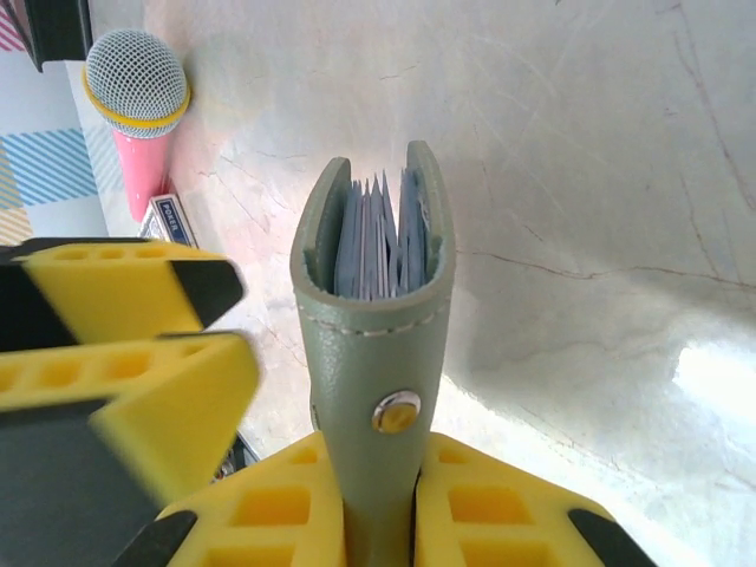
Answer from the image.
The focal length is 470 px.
Q: right or left: which way should the pink toy microphone @ x=136, y=83 be moved, in this photo, to come into line with the gripper?
A: Right.
Q: down or up in the image to keep the gripper away from the grey-green card holder @ x=373, y=390?
A: Down.
Q: To get to the pink toy microphone @ x=136, y=83, does the grey-green card holder @ x=373, y=390 need to travel up or down in the frame?
A: Up.
Q: Which horizontal direction does the pink toy microphone @ x=136, y=83 take toward the grey-green card holder @ x=373, y=390 in this image, right or left?
A: Right.
Q: Does pushing the gripper 300 mm ahead make its fingertips overshoot the pink toy microphone @ x=136, y=83? True or false?
A: True.
